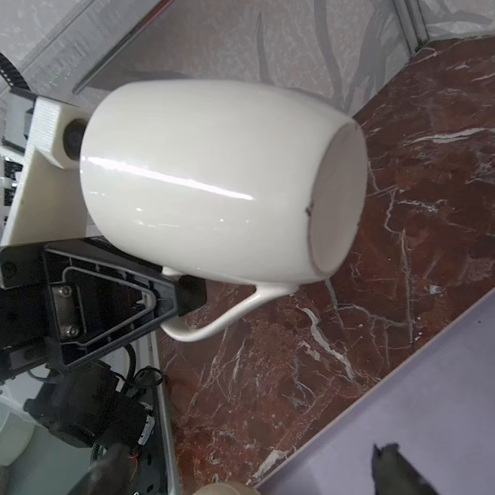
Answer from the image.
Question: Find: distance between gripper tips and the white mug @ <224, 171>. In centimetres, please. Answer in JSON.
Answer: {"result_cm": 8.2}

